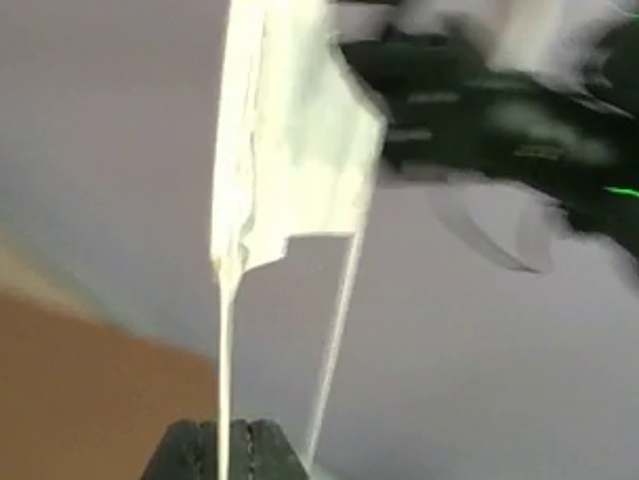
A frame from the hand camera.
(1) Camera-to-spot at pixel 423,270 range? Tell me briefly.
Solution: Approximately 29.4 inches.
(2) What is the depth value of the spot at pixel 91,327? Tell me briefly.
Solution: About 28.5 inches.
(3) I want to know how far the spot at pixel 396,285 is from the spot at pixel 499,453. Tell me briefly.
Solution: Close to 7.7 inches.
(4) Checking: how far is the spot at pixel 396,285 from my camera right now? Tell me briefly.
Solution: Looks like 29.9 inches.
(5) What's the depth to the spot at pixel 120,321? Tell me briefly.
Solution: Looks like 30.6 inches.
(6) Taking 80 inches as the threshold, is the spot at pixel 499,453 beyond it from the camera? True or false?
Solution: False
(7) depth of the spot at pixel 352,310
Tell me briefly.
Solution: Roughly 30.8 inches from the viewpoint.
